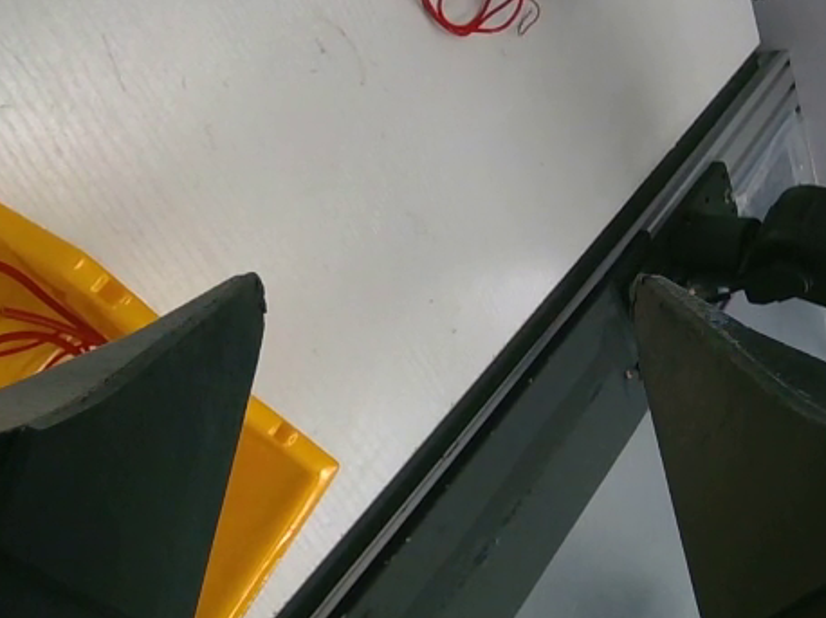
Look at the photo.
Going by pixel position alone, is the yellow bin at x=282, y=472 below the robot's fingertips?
Yes.
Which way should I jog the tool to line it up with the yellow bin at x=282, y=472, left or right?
Left.
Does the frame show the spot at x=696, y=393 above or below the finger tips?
Below.
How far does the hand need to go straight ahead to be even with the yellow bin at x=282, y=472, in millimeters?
15 mm.
